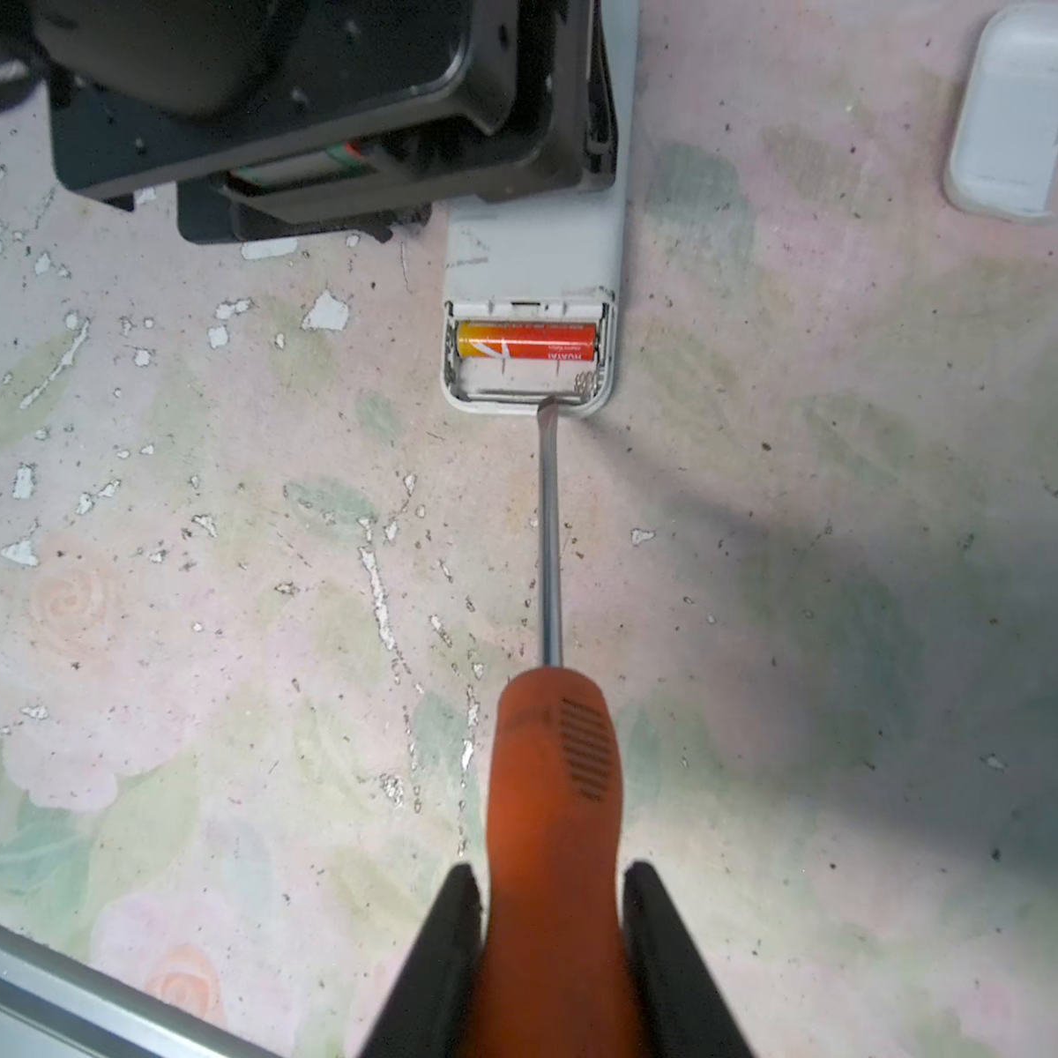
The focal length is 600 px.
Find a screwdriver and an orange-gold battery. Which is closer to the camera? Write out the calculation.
Screwdriver: pixel (550, 989), depth ≈ 6.7 cm
Orange-gold battery: pixel (486, 339), depth ≈ 18.8 cm
Compare the depths: 6.7 < 18.8
Answer: screwdriver
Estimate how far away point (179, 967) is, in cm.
20.2
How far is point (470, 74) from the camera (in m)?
0.086
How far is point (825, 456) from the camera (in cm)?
17.7
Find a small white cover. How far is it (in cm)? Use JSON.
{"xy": [1020, 122], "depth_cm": 17.2}
